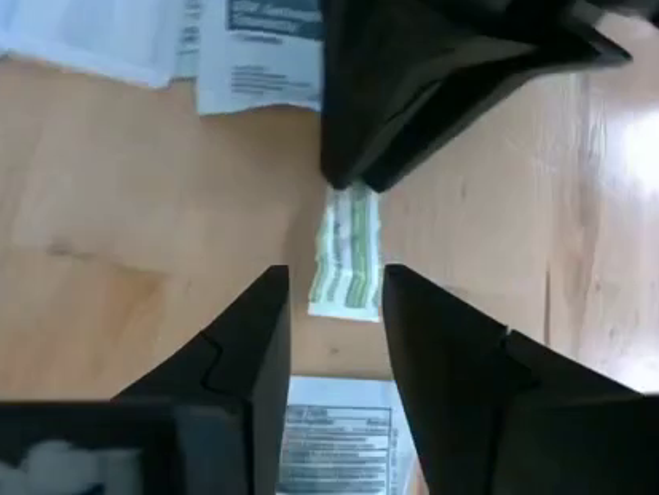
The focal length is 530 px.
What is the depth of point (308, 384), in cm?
15.4
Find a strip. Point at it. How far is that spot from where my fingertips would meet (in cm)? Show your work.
Where the fingertips would meet: at (350, 296), depth ≈ 10.9 cm
Strip: at (350, 262), depth ≈ 16.5 cm
Ahead = object depth - fingertip depth = 16.5 - 10.9 = 5.6 cm
Right of the fingertips ≈ 0.6 cm
Down from the fingertips ≈ -0.1 cm
Total distance = √(ahead² + right² + down²) = √(5.6² + 0.6² + (-0.1)²) = 5.6 cm
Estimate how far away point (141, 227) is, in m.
0.149
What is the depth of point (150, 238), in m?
0.149
